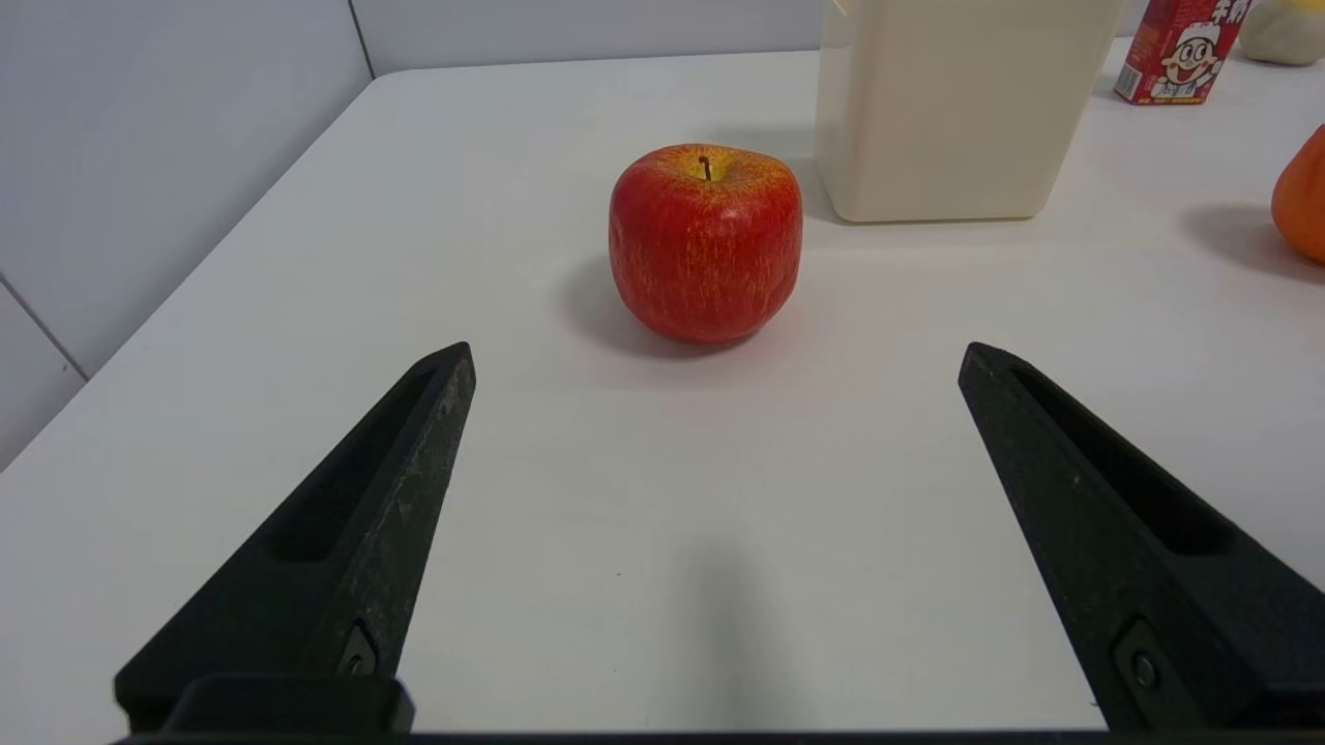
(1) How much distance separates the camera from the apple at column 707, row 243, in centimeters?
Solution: The camera is 22.6 centimeters from the apple at column 707, row 243.
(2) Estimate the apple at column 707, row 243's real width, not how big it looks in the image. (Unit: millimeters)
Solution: I'd estimate 71 millimeters.
